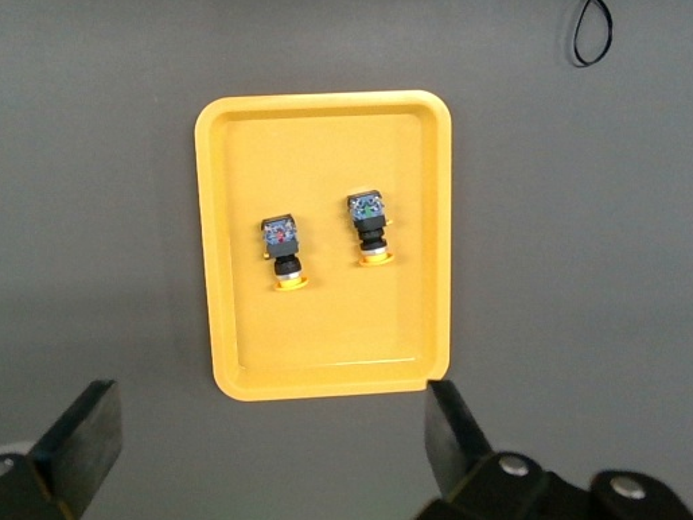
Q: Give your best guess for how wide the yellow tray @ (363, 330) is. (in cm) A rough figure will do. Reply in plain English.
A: Measured across, the yellow tray @ (363, 330) comes to 26cm.
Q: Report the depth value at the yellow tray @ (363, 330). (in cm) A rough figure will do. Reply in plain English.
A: Looking through the camera, the yellow tray @ (363, 330) is about 60cm away.
